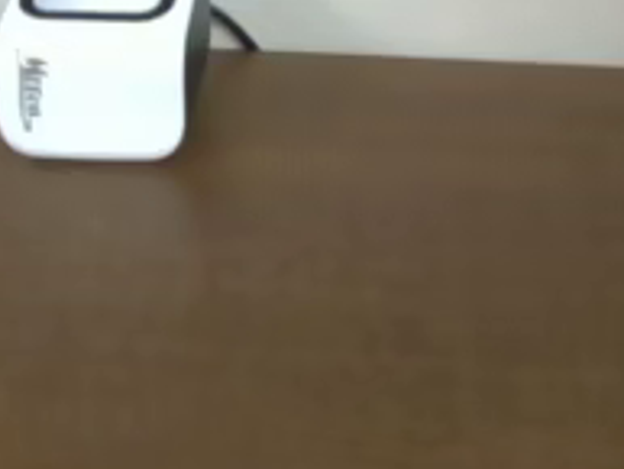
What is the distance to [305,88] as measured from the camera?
0.587 metres

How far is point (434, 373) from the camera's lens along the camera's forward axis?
37.9 cm

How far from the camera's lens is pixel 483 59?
0.621 m

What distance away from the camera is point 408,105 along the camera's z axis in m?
0.569

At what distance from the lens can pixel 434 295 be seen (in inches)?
16.51

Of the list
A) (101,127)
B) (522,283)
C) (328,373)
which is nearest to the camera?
(328,373)

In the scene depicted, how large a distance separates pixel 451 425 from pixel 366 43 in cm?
32.4

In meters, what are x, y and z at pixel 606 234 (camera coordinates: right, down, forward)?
(0.130, 0.000, 0.454)

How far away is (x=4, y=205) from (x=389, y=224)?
172 millimetres

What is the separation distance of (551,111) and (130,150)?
22.2 cm

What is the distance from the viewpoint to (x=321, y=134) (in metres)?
0.540

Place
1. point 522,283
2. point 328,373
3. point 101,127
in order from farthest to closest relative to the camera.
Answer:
1. point 101,127
2. point 522,283
3. point 328,373

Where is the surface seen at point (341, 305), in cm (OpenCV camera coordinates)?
(1.3, 2.8, 41.7)

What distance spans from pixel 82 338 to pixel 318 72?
255mm

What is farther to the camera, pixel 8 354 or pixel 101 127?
pixel 101 127

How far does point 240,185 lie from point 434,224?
0.310ft

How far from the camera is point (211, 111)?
564 mm

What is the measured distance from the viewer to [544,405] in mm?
364

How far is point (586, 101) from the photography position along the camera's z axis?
0.571 m

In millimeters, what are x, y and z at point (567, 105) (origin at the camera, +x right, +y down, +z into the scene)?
(142, -71, 567)
